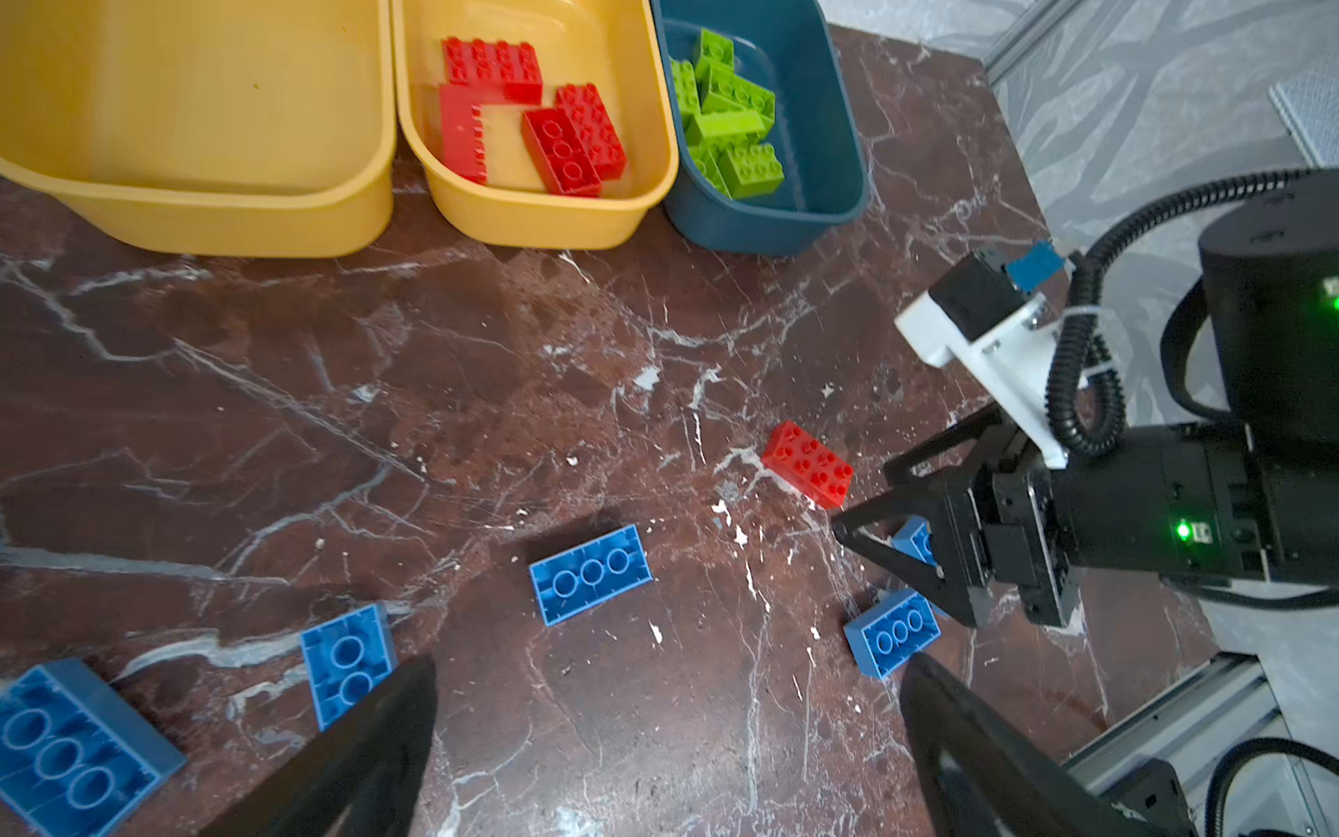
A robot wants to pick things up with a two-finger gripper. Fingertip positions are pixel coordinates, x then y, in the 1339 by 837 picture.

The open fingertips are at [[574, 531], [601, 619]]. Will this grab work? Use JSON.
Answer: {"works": true}

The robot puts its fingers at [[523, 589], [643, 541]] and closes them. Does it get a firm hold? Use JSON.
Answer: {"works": true}

